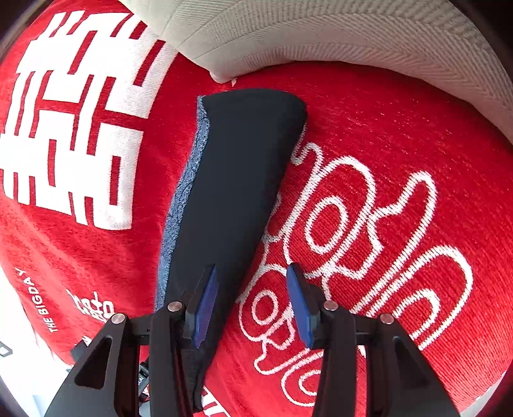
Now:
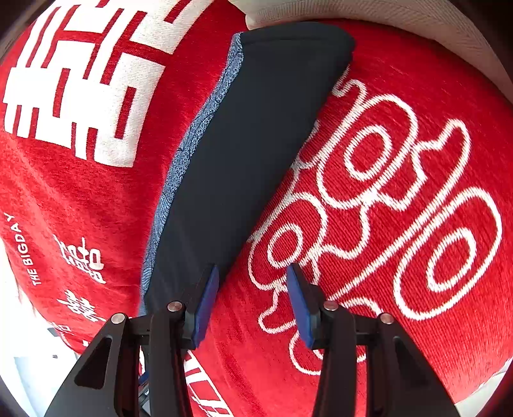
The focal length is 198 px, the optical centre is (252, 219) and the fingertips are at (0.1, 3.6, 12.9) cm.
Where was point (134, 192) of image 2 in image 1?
[136, 250]
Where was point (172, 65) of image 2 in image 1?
[149, 129]
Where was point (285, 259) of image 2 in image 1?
[266, 318]
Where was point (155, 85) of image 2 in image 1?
[138, 151]
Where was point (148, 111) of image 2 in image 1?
[136, 177]
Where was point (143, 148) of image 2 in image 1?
[138, 210]
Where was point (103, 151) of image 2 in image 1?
[101, 217]
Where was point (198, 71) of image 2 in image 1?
[175, 131]
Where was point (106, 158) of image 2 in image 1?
[106, 223]
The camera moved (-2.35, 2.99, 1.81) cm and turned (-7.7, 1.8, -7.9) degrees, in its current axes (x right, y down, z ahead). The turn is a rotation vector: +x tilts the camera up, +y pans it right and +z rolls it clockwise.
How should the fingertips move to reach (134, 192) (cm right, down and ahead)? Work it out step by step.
Match in image 1: (136, 250)
Lens distortion: too large to triangulate
Estimated depth: about 28.7 cm
Right of the camera: about -19.7 cm
Down from the camera: about -4.4 cm
Offset = (right, down, depth) - fingertips = (-19.7, -4.4, 28.7) - (0.1, 3.6, 12.9) = (-19.8, -8.0, 15.8) cm
Would closing now pinch that exact spot? no
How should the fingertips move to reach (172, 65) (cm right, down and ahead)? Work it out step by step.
Match in image 1: (149, 129)
Lens distortion: too large to triangulate
Estimated depth: about 18.5 cm
Right of the camera: about -10.5 cm
Down from the camera: about -20.2 cm
Offset = (right, down, depth) - fingertips = (-10.5, -20.2, 18.5) - (0.1, 3.6, 12.9) = (-10.6, -23.8, 5.6) cm
Would closing now pinch that exact spot? no
